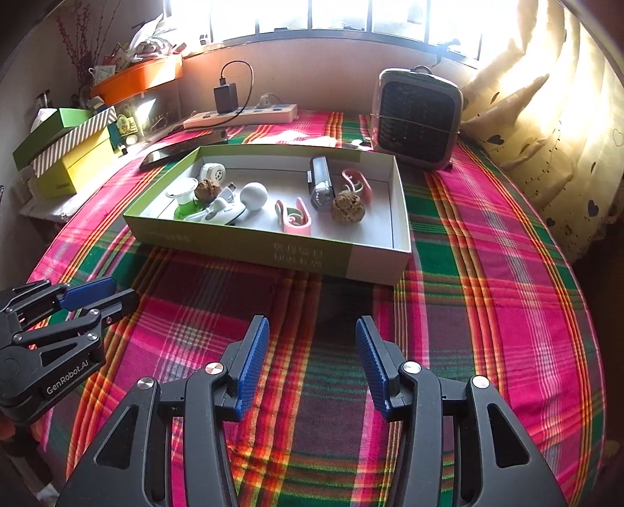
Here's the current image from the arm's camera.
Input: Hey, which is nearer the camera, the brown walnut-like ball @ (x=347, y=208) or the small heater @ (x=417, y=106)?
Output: The brown walnut-like ball
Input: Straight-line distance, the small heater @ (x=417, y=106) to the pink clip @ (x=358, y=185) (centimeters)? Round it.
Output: 14 centimeters
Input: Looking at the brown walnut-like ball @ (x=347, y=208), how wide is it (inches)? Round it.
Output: 1 inch
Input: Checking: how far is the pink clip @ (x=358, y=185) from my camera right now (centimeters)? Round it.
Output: 23 centimeters
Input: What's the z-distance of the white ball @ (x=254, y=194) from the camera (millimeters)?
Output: 208 millimeters
